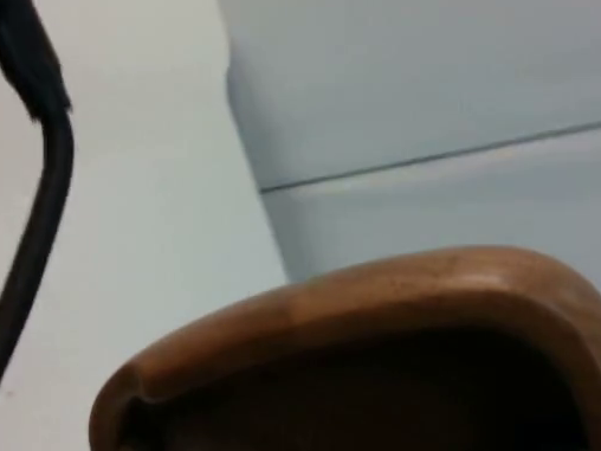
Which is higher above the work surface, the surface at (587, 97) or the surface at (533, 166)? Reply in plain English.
The one that's higher is the surface at (587, 97).

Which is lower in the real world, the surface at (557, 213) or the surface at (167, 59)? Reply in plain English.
Of the surface at (557, 213) and the surface at (167, 59), the surface at (167, 59) is lower.

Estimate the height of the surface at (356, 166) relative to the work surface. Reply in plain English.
Relative to the work surface, the height of the surface at (356, 166) is 3.5 in.

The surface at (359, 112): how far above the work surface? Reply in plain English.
Relative to the work surface, the height of the surface at (359, 112) is 4.2 in.

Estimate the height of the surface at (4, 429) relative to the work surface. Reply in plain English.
Relative to the work surface, the height of the surface at (4, 429) is 0.0 in.

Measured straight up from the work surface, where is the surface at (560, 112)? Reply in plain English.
Measured up from the work surface, the surface at (560, 112) is at 9.9 in.

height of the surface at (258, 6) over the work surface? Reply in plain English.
The surface at (258, 6) is 1.6 in above the work surface.

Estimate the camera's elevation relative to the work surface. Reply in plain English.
The lens's height over the work surface is 15.5 in.

